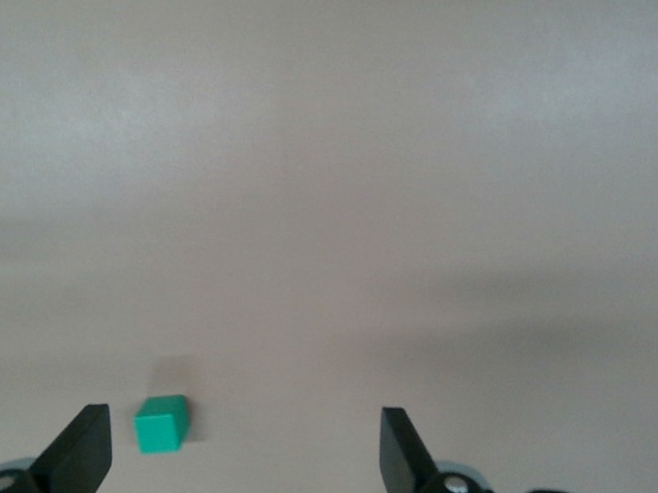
Question: Exercise: find the lateral displacement from the fingertips to the block. Measure in m. Tell me briefly.
Answer: Close to 0.124 m to the left.

Question: Tell me the distance from the viewpoint to the block. Measure in m. Tell me briefly.
Answer: Depth: 0.538 m.

